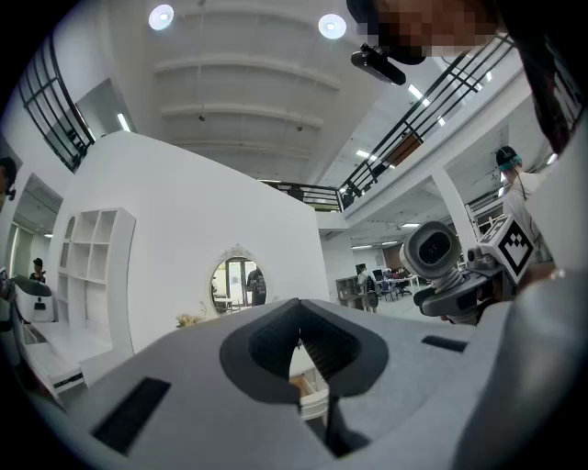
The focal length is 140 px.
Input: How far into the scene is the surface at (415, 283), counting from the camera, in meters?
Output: Close to 4.08 m.
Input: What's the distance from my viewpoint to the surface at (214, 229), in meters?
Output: I'd say 1.12 m.
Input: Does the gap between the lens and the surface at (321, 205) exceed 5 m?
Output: No.
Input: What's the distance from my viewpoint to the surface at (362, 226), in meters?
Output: That's 4.11 m.
